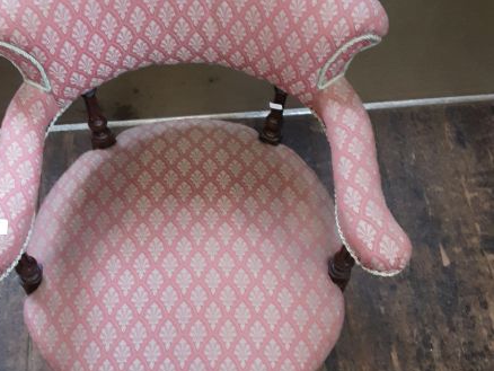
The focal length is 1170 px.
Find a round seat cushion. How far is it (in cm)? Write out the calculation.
Pixel: (185, 275)
Endpoints: (52, 365), (320, 185)
Size in the image = sqrt((320 - 52)^2 + (365 - 185)^2) = 323 px
Actual size ≈ 46.0 cm
Depth = focal length * actual size / size in the image = 1170 * 46.0 / 323 = 166.6 cm
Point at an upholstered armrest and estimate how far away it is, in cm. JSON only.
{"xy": [10, 190], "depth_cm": 153.8}
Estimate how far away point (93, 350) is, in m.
1.62
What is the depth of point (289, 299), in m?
1.64
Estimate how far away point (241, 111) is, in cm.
228.4
